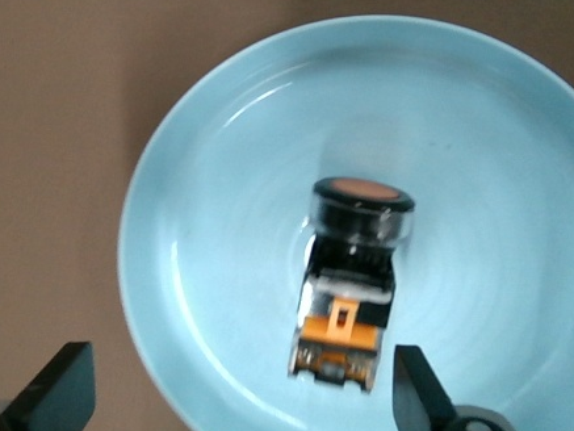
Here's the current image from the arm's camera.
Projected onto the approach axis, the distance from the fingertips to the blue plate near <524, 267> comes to 2.1 centimeters.
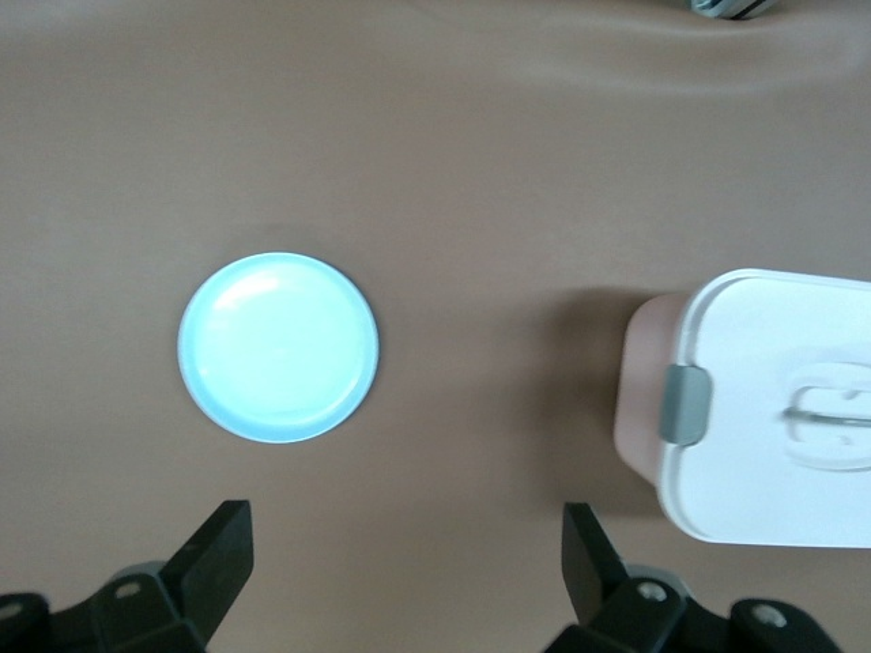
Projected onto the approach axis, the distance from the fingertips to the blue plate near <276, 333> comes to 35.6 centimeters.
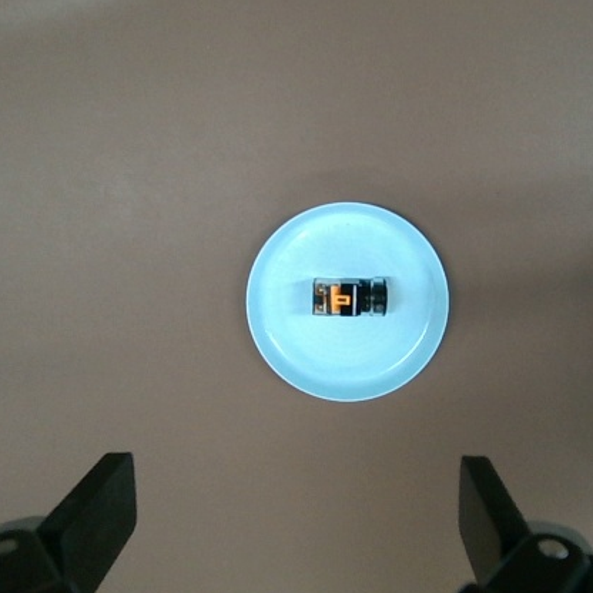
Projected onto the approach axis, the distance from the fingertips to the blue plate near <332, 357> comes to 36.1 centimeters.
